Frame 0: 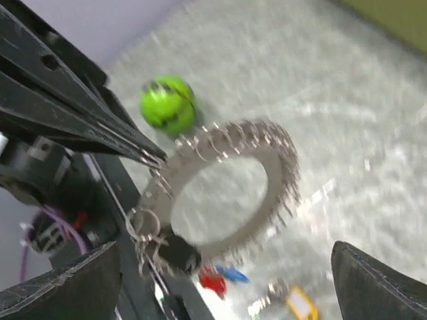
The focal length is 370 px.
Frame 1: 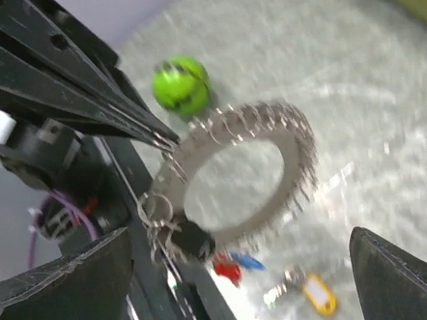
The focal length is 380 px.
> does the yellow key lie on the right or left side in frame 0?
Right
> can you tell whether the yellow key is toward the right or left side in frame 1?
Right
